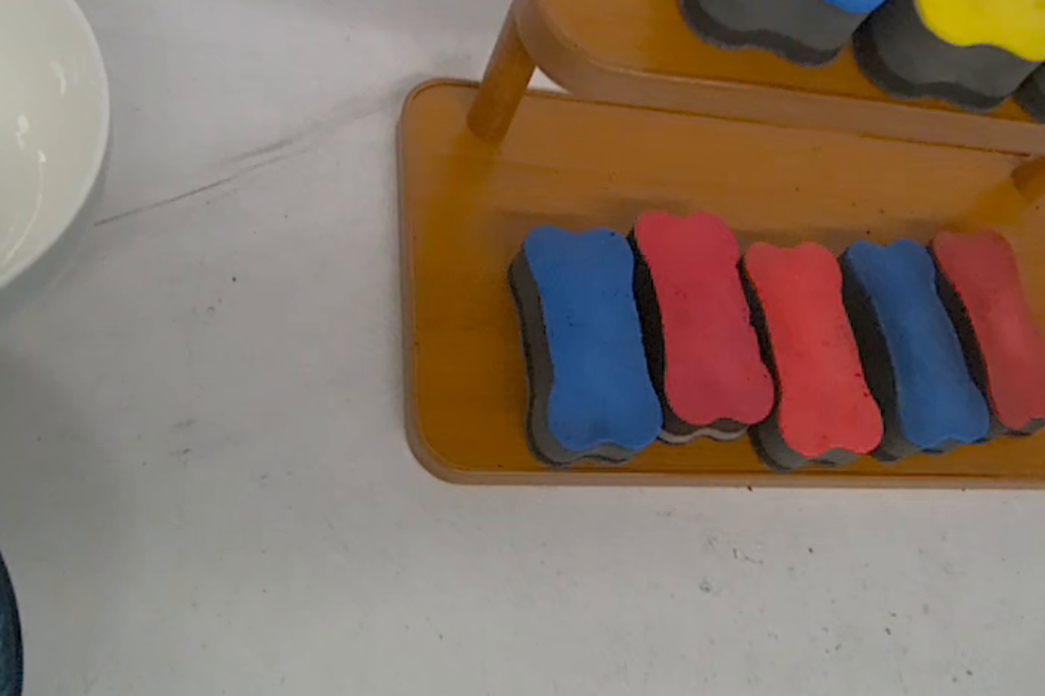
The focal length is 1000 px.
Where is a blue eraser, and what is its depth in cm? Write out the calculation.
Location: (573, 279)
Opposite edges: (572, 232), (600, 460)
Size in the image = √((600 - 572)² + (460 - 232)²) = 230 px
Real size ≈ 6.9 cm
Distance from the camera = focal length · real size / size in the image = 1000 · 6.9 / 230 = 30.0 cm
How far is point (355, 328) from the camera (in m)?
0.32
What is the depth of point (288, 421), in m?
0.30
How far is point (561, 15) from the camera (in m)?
0.20
